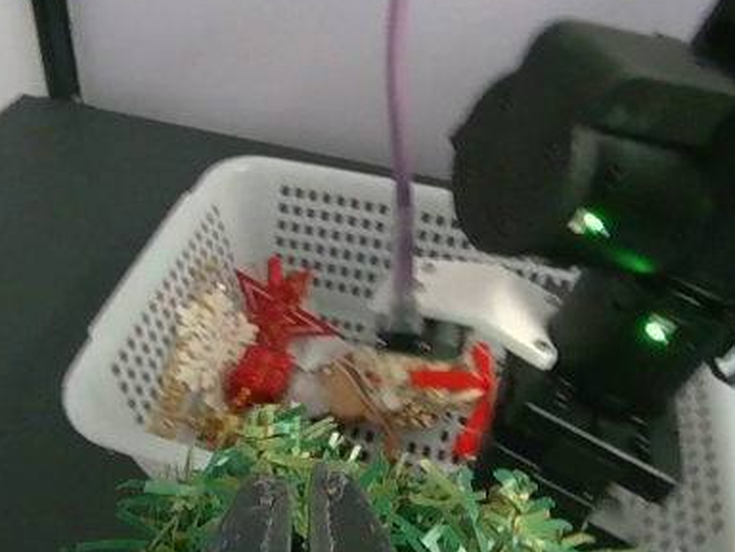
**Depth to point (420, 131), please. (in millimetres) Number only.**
785

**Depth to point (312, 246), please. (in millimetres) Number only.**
568

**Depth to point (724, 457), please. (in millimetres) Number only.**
407

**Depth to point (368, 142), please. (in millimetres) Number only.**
811

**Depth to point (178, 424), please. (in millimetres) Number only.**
458

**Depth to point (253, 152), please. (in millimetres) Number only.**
750

